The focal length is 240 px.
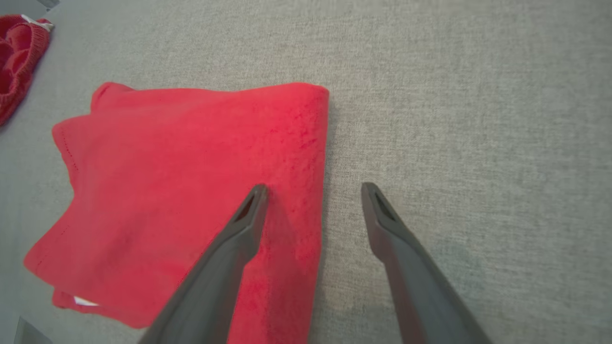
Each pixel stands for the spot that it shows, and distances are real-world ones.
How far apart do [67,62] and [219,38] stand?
243 mm

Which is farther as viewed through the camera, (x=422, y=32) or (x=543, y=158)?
(x=422, y=32)

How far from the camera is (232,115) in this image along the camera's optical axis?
150 millimetres

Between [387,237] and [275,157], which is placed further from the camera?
[275,157]

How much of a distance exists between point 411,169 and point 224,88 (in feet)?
0.455

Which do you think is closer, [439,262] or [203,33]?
[439,262]

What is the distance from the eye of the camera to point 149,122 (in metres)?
0.169

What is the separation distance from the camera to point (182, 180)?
15.7cm

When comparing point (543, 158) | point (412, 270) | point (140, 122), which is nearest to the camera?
point (412, 270)

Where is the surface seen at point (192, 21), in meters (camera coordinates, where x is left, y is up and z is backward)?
(0.101, 0.135, -0.206)

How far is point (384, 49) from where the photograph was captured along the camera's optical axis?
0.456 ft

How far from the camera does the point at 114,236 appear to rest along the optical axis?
162mm

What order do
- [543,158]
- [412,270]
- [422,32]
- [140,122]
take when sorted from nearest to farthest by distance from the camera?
1. [412,270]
2. [543,158]
3. [422,32]
4. [140,122]

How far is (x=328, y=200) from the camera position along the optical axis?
129 millimetres

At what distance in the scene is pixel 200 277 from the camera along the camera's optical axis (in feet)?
0.212

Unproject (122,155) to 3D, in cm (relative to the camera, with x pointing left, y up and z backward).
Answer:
(13.6, 1.2, -17.2)

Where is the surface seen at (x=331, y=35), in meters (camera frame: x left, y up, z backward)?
(-0.017, 0.090, -0.153)

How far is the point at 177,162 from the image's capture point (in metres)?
0.159

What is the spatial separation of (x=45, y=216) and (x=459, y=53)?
14.42 inches

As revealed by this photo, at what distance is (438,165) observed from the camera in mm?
116

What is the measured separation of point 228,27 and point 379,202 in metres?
0.183

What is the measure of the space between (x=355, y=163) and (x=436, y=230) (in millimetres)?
50

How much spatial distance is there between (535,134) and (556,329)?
0.085 meters
